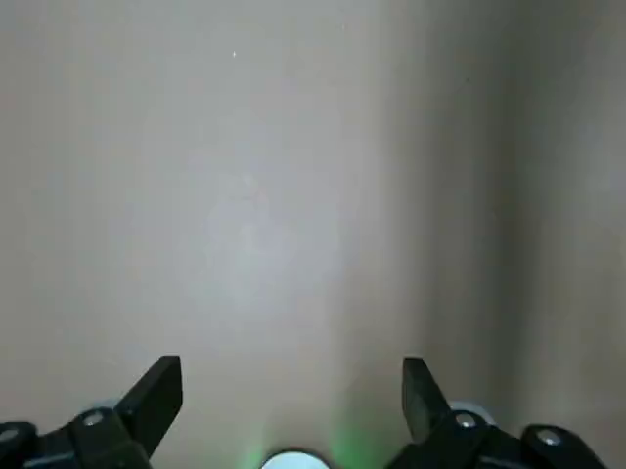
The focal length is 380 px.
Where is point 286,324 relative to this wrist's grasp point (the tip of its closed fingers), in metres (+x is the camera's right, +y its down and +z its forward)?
(-0.039, 0.089, 0.469)

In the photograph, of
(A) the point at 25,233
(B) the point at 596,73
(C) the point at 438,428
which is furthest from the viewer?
(A) the point at 25,233

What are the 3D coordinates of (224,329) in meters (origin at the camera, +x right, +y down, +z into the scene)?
(-0.150, 0.150, 0.631)

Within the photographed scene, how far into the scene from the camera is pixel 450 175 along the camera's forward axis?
0.560 m

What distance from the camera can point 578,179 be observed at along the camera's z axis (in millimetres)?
552

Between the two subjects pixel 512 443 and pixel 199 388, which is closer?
pixel 512 443

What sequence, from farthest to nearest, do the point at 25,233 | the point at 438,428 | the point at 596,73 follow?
the point at 25,233 → the point at 596,73 → the point at 438,428

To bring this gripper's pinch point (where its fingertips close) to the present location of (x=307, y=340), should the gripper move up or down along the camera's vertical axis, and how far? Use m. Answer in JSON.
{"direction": "down", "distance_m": 0.116}

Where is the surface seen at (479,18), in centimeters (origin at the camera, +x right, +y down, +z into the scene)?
(22.2, -29.9, 50.6)

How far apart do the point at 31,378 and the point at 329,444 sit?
546 millimetres

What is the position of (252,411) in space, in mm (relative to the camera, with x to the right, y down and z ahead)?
(-109, 304, 666)

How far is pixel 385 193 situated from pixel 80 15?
0.502 meters

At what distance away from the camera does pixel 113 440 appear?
3.46 inches

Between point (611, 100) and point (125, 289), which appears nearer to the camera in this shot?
point (611, 100)

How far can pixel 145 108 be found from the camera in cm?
55.5

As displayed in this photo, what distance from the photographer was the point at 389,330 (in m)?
0.620

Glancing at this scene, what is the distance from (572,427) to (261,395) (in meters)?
0.541

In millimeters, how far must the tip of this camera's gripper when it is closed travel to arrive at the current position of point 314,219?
435

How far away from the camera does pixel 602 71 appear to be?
0.515 metres

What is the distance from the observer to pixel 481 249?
58.4 centimetres

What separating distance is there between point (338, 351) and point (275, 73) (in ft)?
1.452

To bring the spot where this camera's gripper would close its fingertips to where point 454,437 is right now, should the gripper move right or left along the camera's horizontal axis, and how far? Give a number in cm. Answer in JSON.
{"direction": "right", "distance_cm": 4.2}

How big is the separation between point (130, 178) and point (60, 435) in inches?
21.63

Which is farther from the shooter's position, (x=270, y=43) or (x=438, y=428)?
(x=270, y=43)

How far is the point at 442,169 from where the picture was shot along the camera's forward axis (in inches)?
21.99

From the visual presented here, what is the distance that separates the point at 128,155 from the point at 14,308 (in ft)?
1.128

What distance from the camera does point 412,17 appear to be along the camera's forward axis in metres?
0.510
